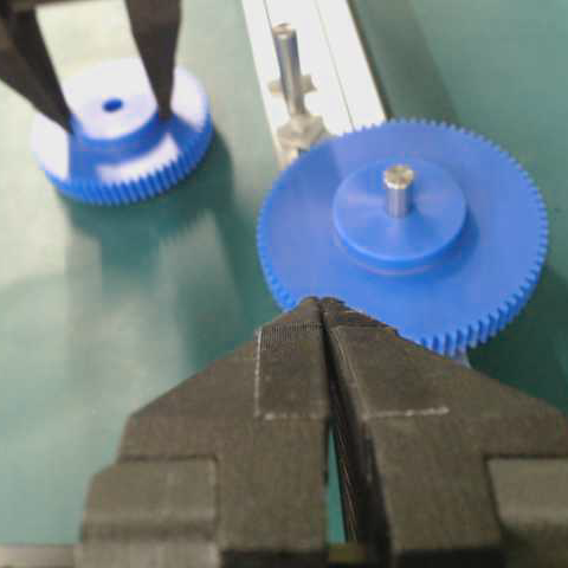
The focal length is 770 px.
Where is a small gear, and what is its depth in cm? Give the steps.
Location: (123, 154)
Endpoints: (44, 171), (203, 91)
Apparent size = sqrt((203 - 44)^2 + (171 - 91)^2) = 178 px
Real size: about 9.7 cm
Depth = focal length * real size / apparent size = 770 * 9.7 / 178 = 42.0 cm
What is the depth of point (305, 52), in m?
0.446
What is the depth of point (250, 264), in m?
0.387
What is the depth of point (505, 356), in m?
0.341
